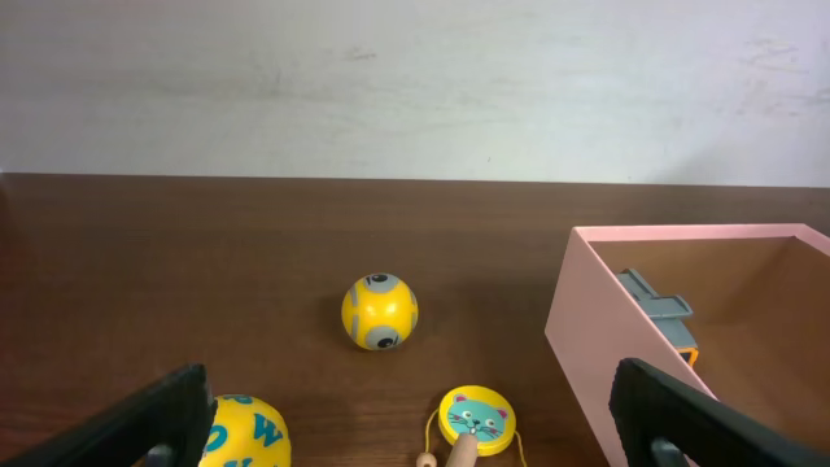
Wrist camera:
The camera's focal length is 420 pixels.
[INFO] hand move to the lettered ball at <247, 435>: left: 8.3 cm, down: 10.9 cm, forward: 7.2 cm
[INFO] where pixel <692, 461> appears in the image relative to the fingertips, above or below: below
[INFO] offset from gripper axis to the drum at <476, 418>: right: 3.9 cm, down: 15.3 cm
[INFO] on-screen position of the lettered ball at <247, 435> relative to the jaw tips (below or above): below
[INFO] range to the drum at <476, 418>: 27.1 cm
